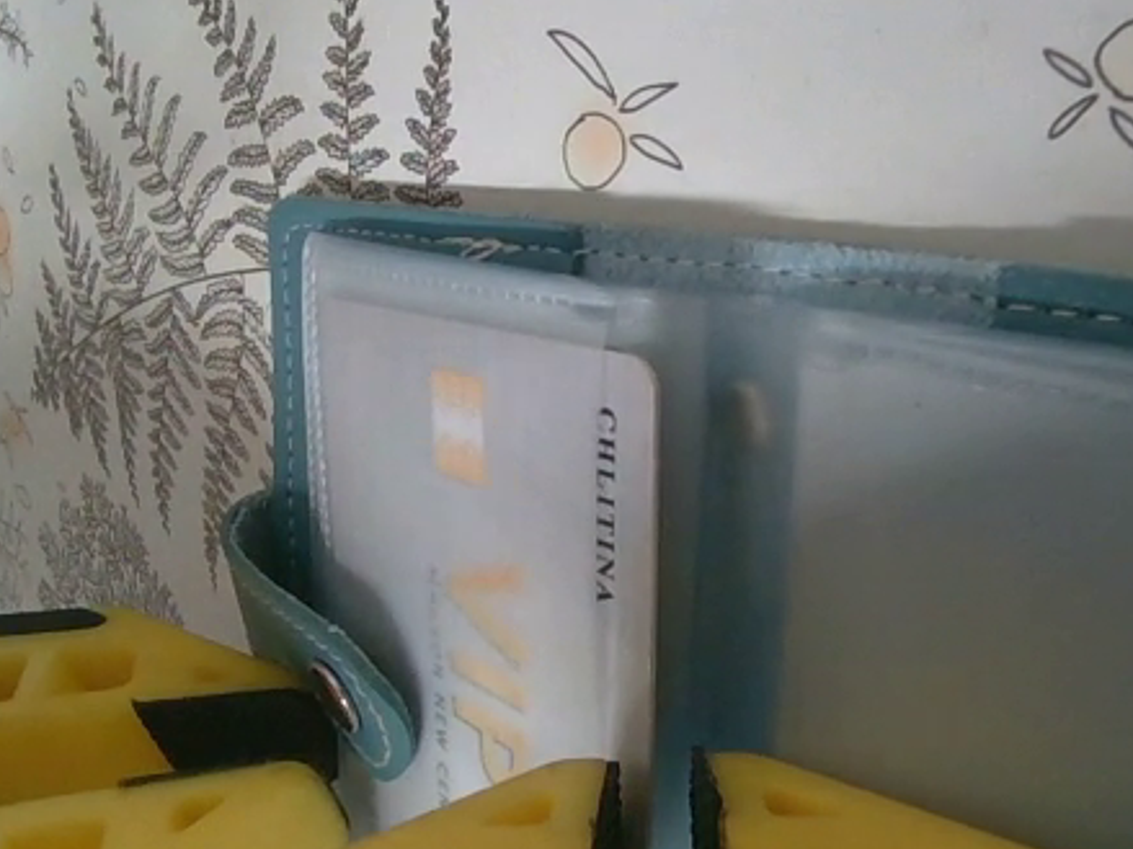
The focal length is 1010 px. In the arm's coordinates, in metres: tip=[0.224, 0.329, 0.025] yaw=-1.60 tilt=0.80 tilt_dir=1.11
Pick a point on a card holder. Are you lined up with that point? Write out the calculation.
Card holder: at (1069, 561)
Spot straight below the gripper: (658, 801)
Offset right in the picture ≈ 0.036 m
Offset up in the picture ≈ 0.029 m
Picture right, in the arm's axes = (cos(yaw), sin(yaw)) = (cos(-1.60), sin(-1.60)) = (-0.029, -1.000)
Picture up, in the arm's axes = (-sin(yaw), cos(yaw)) = (1.000, -0.029)
Move = offset right * picture right + offset up * picture up = 0.036 * (-0.029, -1.000) + 0.029 * (1.000, -0.029) = (0.028, -0.037) m
New position = tip + move = (0.224, 0.329) + (0.028, -0.037) = (0.252, 0.292) m
Distance to move = sqrt(0.028^2 + (-0.037)^2) = 0.046 m
Lined up (within 0.02 m)? 0.046 >= 0.02, so no
